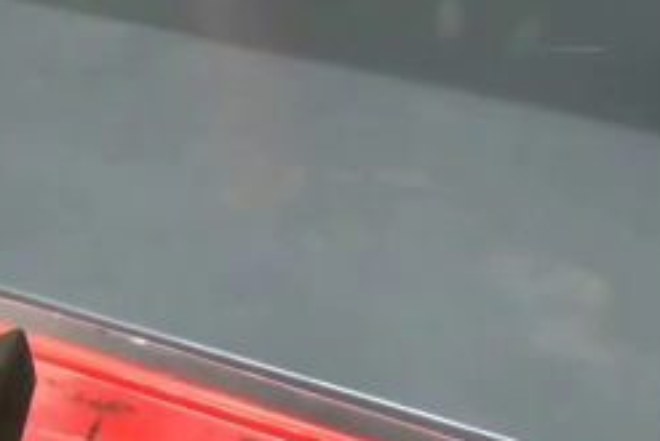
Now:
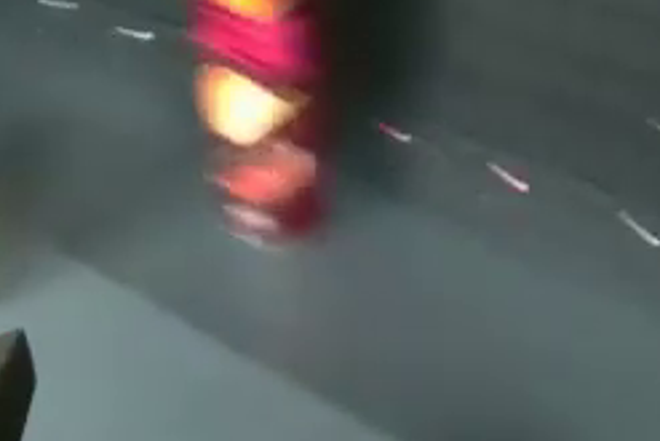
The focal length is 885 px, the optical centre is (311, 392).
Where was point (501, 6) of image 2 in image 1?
out of view
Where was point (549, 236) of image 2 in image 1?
out of view
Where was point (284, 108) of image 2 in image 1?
out of view
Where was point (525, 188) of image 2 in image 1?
out of view
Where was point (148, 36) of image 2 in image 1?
out of view
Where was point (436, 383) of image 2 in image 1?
out of view
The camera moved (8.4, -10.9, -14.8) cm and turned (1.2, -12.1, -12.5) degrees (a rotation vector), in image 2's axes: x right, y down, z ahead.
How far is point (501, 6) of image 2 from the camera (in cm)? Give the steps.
In image 1: out of view, so can't triangulate
Depth: about 42.4 cm
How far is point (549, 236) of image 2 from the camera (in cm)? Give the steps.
In image 1: out of view, so can't triangulate
Depth: about 47.5 cm
